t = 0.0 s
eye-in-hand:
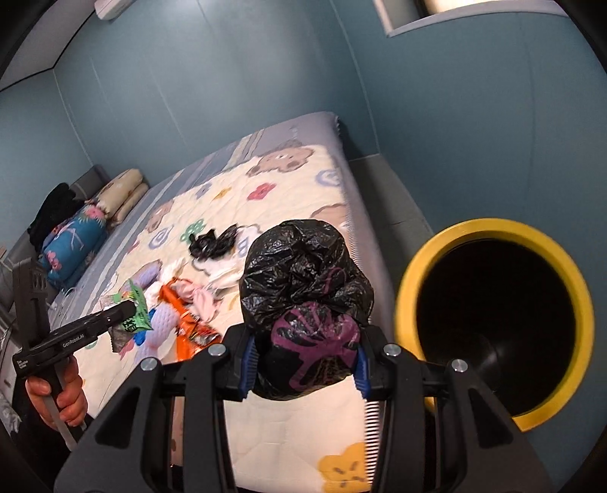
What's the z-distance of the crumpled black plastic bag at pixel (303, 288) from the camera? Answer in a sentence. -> The photo places the crumpled black plastic bag at pixel (303, 288) at a depth of 9.2 cm.
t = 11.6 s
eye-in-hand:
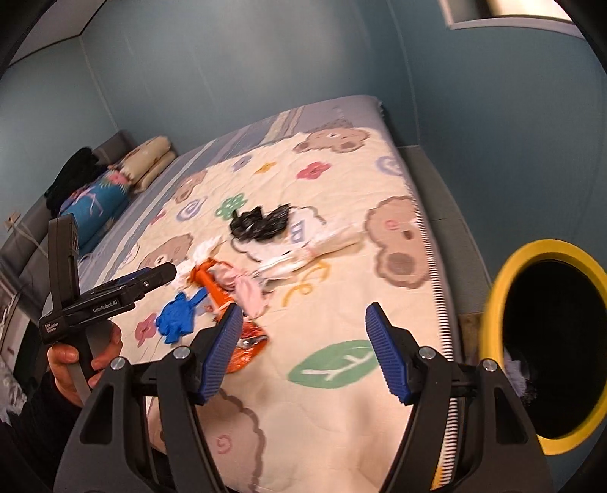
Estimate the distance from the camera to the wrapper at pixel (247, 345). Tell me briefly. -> The depth of the wrapper at pixel (247, 345) is 26.4 cm.
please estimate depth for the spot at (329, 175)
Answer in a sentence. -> In camera coordinates, the spot at (329, 175) has a depth of 50.1 cm.
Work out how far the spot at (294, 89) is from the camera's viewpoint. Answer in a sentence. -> Along the camera's viewing axis, the spot at (294, 89) is 139.7 cm out.
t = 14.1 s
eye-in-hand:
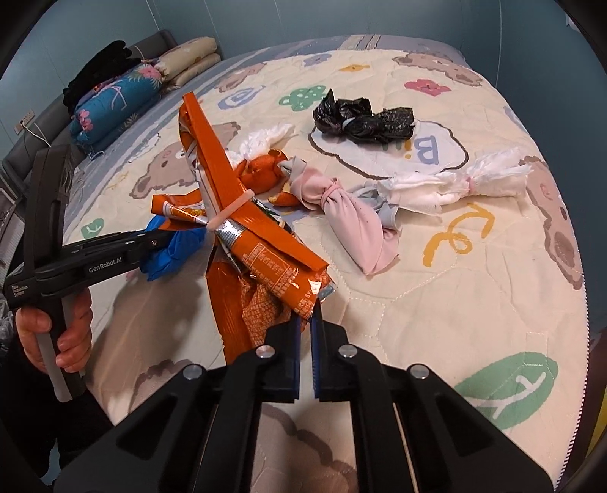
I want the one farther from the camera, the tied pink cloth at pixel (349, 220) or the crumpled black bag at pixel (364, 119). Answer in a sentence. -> In terms of distance to the camera, between the tied pink cloth at pixel (349, 220) and the crumpled black bag at pixel (364, 119) the larger belongs to the crumpled black bag.
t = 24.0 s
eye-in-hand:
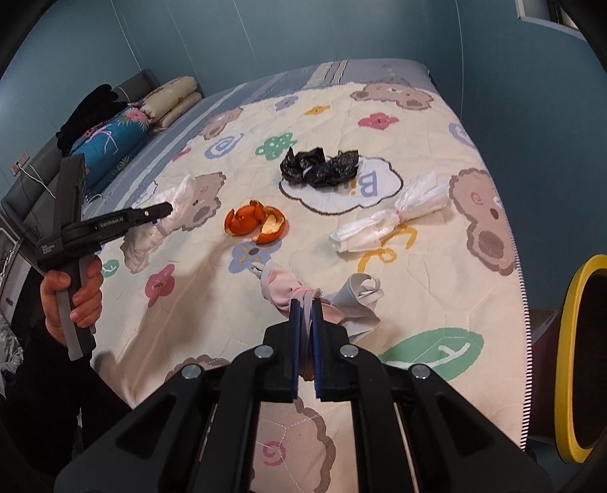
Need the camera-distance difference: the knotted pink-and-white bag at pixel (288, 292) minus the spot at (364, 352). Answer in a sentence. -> The knotted pink-and-white bag at pixel (288, 292) is more remote from the camera than the spot at (364, 352) by 5.8 cm.
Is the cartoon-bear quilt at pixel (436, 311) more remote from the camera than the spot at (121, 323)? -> No
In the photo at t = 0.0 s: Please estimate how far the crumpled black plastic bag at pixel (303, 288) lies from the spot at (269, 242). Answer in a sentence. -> The crumpled black plastic bag at pixel (303, 288) and the spot at (269, 242) are 2.5 cm apart.
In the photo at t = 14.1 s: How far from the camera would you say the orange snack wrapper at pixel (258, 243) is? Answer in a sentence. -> The photo places the orange snack wrapper at pixel (258, 243) at a depth of 10.9 cm.
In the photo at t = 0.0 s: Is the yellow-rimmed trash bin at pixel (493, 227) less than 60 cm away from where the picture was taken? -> Yes
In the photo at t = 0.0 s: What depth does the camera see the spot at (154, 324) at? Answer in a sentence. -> The photo places the spot at (154, 324) at a depth of 29.2 cm.
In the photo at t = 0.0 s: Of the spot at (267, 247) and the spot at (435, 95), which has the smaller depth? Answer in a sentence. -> Of the two, the spot at (267, 247) and the spot at (435, 95), the one nearest the camera is the spot at (267, 247).
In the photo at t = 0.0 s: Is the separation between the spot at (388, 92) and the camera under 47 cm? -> No
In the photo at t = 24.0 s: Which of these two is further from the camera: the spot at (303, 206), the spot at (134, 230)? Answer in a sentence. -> Of the spot at (303, 206) and the spot at (134, 230), the more remote from the camera is the spot at (303, 206).
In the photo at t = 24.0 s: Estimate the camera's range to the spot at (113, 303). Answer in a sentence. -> In camera coordinates, the spot at (113, 303) has a depth of 32.3 cm.
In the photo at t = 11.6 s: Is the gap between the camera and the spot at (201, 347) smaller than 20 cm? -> Yes
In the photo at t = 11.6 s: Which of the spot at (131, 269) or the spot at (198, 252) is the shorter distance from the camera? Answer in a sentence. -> Comparing how far the spot at (131, 269) and the spot at (198, 252) are from the camera, the nearer is the spot at (198, 252).
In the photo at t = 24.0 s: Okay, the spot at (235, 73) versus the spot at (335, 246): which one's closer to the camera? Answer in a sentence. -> Looking at the spot at (235, 73) and the spot at (335, 246), the camera sits closer to the spot at (335, 246).
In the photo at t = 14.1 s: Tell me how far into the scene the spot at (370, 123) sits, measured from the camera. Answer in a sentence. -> Looking through the camera, the spot at (370, 123) is about 22.9 cm away.
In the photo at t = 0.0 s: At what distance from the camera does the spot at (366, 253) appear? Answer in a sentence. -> The range from the camera to the spot at (366, 253) is 40.3 cm.
